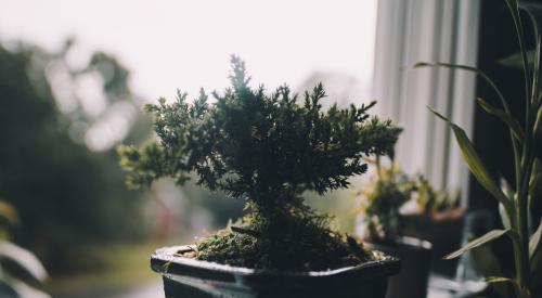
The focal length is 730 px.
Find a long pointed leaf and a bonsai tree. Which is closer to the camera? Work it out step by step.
Long pointed leaf: pixel (475, 163), depth ≈ 67.3 cm
Bonsai tree: pixel (265, 167), depth ≈ 57.2 cm
Compare the depths: 57.2 < 67.3
Answer: bonsai tree
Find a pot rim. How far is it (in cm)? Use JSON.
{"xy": [181, 264], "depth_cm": 54.9}
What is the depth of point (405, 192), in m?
0.82
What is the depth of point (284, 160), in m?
0.58
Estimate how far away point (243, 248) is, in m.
0.58
